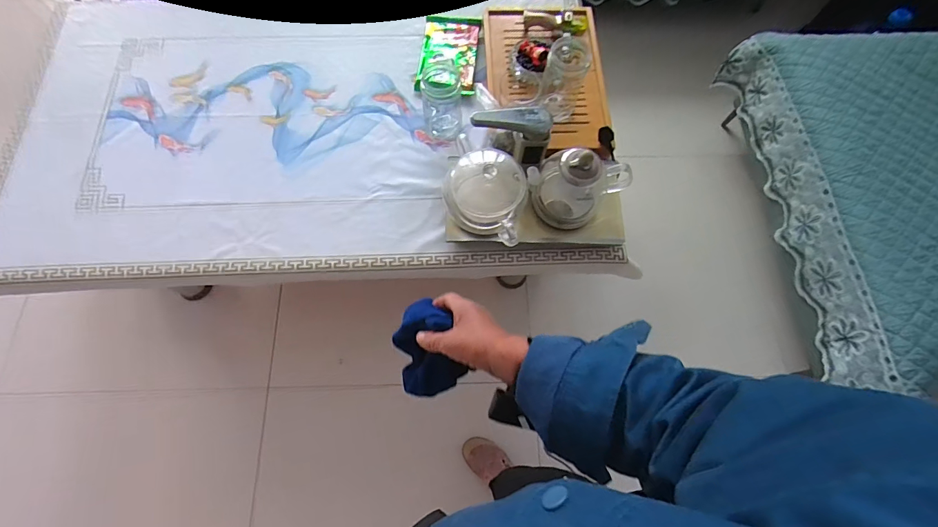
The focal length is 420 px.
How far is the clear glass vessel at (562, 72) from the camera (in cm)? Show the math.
Edge pixels: (583, 40), (553, 120)
True span: about 18.5 cm
Span in pixels = sqrt((583 - 553)^2 + (120 - 40)^2) = 85 px
Depth = focal length * true span / span in pixels = 420 * 18.5 / 85 = 91.4 cm
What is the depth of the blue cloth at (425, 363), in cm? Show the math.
Edge pixels: (413, 302), (441, 393)
True span: about 11.5 cm
Span in pixels = sqrt((441 - 413)^2 + (393 - 302)^2) = 95 px
Depth = focal length * true span / span in pixels = 420 * 11.5 / 95 = 50.8 cm
